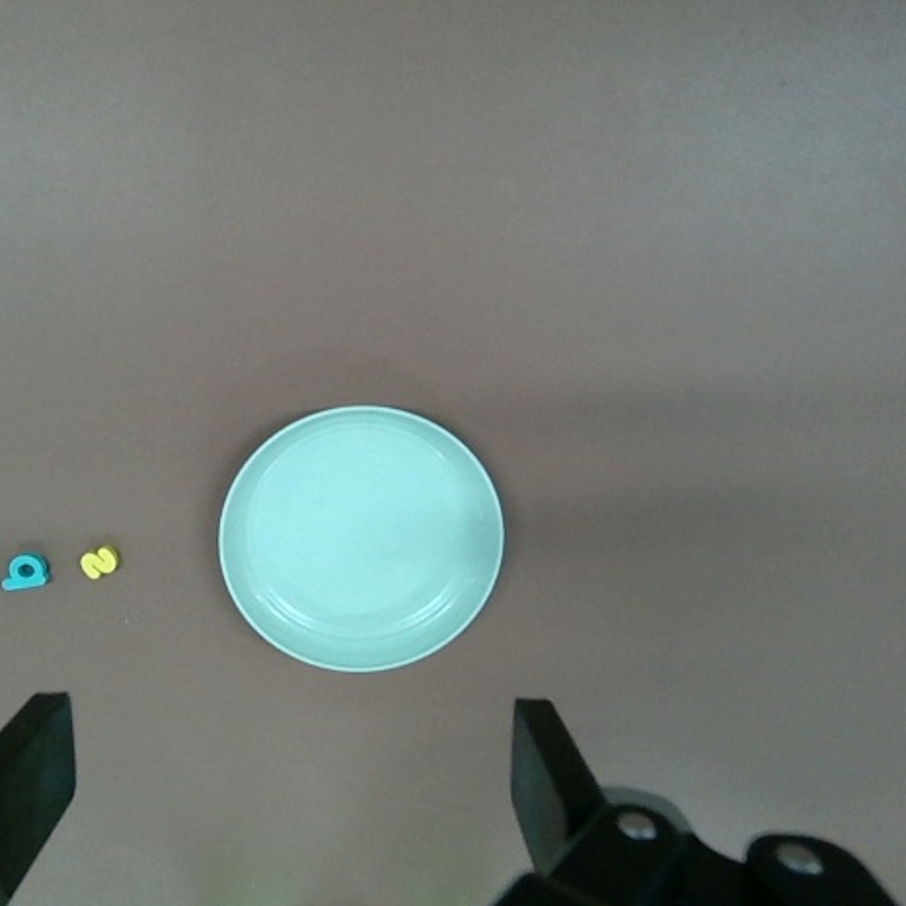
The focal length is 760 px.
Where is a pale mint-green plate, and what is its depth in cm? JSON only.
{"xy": [359, 527], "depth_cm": 54.7}
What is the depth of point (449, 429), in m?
0.533
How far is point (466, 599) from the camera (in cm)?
54.7
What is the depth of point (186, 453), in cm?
53.1
